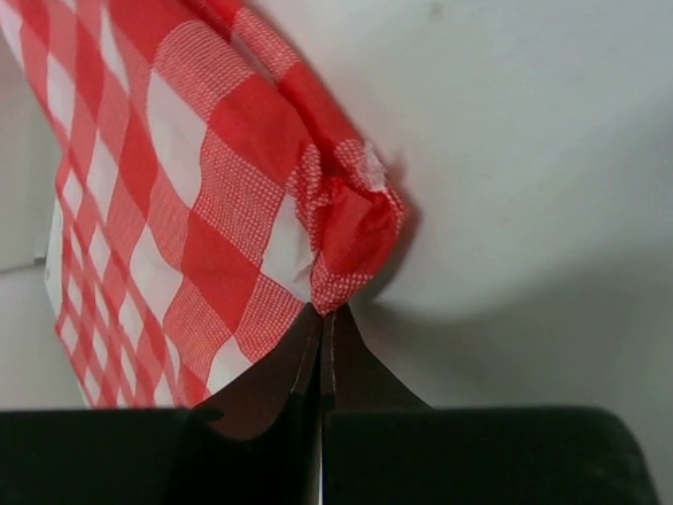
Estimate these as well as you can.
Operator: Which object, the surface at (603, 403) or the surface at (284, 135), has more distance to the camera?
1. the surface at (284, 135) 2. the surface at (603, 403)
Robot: 1. the surface at (284, 135)
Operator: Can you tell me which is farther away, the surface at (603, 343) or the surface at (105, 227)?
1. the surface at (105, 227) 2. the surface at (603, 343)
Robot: 1. the surface at (105, 227)
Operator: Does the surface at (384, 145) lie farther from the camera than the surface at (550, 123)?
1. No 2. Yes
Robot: 2. Yes
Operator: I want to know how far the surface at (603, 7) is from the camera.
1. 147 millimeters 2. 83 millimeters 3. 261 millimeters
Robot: 2. 83 millimeters
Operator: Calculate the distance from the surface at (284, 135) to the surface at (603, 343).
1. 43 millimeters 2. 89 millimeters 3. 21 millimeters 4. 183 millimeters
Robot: 2. 89 millimeters
